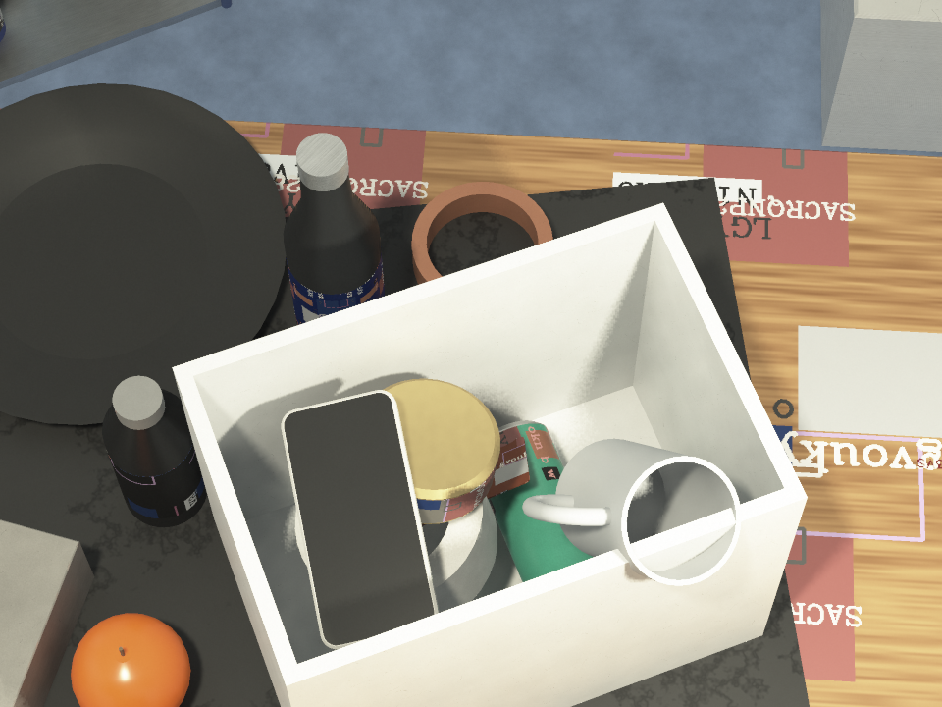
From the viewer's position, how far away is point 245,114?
2692 mm

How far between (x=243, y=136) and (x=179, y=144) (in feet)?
0.15

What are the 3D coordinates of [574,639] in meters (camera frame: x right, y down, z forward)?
(0.059, 0.164, 1.280)

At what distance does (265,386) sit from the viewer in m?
1.29

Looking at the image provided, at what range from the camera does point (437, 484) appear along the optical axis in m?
1.28

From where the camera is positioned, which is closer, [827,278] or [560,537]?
[560,537]

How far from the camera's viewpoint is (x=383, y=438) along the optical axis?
1.28m

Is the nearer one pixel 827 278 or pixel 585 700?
pixel 585 700

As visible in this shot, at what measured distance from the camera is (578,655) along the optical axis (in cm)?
130.8

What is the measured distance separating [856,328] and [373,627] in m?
0.44

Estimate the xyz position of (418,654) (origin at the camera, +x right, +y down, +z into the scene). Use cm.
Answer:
(-2.8, 16.2, 120.3)

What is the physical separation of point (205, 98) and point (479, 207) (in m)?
1.22

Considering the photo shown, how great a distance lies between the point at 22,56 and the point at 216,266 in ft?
4.20

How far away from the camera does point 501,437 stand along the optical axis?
1.42 meters

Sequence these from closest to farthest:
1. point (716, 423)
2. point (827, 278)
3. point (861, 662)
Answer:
point (716, 423) → point (861, 662) → point (827, 278)

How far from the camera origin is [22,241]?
154.2 cm

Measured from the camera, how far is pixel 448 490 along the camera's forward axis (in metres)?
1.28
